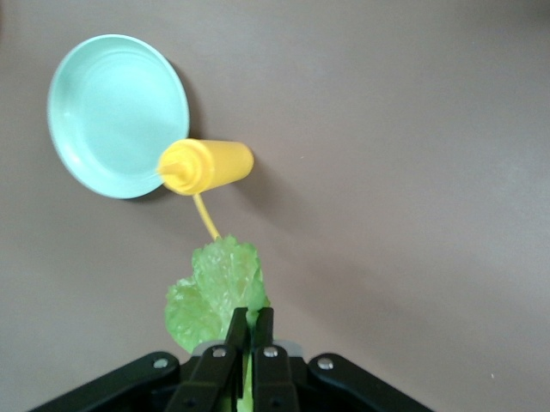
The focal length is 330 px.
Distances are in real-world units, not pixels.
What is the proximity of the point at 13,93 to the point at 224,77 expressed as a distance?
1.052 feet

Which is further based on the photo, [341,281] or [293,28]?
[341,281]

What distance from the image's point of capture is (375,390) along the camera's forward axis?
96 millimetres

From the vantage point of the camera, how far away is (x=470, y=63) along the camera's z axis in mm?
342

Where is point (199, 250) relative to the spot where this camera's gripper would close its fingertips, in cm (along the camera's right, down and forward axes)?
(-3.6, -3.4, 3.6)

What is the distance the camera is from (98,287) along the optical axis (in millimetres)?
497

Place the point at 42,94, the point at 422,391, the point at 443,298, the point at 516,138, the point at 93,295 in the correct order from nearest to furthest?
the point at 516,138, the point at 443,298, the point at 422,391, the point at 42,94, the point at 93,295

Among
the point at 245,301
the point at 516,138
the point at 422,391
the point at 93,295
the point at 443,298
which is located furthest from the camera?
the point at 93,295

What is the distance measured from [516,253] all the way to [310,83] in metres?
0.298

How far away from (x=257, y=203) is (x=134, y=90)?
0.214 m

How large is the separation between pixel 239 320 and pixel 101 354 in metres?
0.491

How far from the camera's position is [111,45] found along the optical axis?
0.403 m

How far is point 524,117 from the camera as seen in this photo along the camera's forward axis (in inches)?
13.37

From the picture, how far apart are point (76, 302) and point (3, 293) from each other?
0.142 m

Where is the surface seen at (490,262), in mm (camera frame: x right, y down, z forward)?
(240, 62, 371)

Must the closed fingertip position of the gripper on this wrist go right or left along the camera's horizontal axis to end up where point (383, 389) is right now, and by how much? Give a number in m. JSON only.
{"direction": "right", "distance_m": 0.042}

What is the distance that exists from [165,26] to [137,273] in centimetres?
33.2

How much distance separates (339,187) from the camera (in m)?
0.392

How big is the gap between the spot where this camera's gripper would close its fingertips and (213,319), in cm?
3.9

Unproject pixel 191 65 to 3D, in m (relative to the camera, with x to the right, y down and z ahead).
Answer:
(-0.105, -0.174, 0.406)

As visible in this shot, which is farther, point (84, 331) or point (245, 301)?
point (84, 331)

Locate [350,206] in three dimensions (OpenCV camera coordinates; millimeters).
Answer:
(86, -1, 393)

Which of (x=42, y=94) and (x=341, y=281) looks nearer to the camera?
(x=341, y=281)

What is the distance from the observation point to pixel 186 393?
3.52 inches

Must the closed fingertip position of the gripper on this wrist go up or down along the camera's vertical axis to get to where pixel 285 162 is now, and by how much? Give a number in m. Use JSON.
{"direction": "up", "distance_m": 0.114}

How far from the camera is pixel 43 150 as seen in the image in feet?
1.561

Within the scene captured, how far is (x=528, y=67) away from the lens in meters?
0.331
